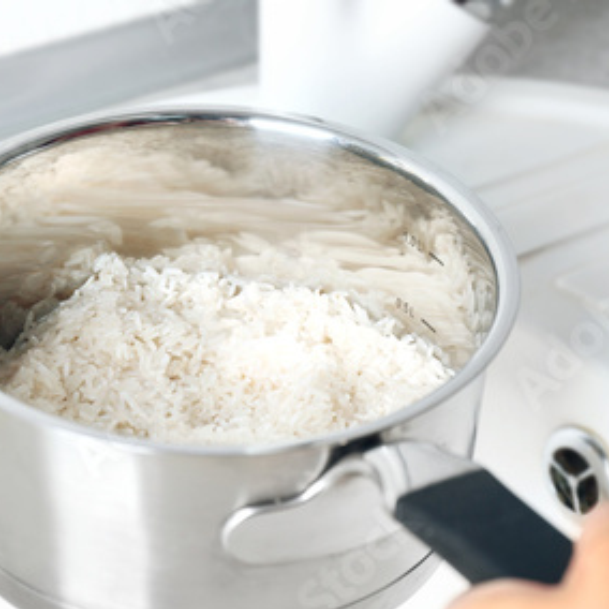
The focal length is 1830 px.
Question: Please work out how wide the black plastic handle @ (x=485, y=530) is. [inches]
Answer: About 0.9 in

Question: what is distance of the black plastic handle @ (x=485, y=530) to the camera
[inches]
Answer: About 16.1 in

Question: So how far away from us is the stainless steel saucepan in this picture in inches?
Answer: About 17.4 in

